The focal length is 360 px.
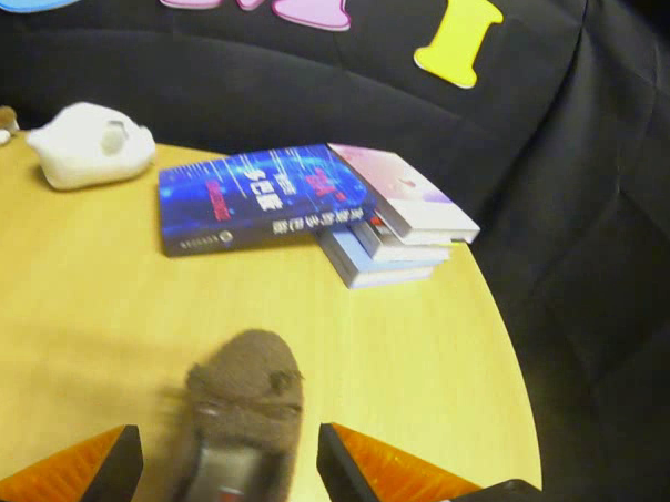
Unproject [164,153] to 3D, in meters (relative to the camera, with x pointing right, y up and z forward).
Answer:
(-0.299, 0.215, 0.596)

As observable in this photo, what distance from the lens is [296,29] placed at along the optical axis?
56.9cm

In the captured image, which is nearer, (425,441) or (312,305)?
(425,441)

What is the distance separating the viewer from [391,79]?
0.673 m

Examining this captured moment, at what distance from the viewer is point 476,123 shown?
0.770 meters

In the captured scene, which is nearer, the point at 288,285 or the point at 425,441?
the point at 425,441

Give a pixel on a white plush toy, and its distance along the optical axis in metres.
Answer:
[91, 145], 0.393 metres

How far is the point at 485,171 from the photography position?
86.8cm

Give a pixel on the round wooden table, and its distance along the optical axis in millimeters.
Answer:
[49, 317], 269 millimeters

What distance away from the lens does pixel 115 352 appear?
0.891ft

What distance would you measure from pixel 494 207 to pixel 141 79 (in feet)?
3.022

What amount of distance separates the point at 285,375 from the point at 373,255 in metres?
0.243

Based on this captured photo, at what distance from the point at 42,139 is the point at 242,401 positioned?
0.472 meters

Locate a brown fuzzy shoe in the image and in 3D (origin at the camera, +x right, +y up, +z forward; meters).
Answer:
(235,439), at (-0.057, -0.137, 0.196)

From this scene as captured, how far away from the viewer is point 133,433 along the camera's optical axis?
117mm

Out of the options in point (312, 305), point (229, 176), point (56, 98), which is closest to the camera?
point (312, 305)

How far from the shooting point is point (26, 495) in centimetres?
5.0

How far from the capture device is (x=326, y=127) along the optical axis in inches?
28.76

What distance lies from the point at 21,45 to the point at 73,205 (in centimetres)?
53.2

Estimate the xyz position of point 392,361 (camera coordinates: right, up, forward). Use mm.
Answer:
(67, -134, 377)
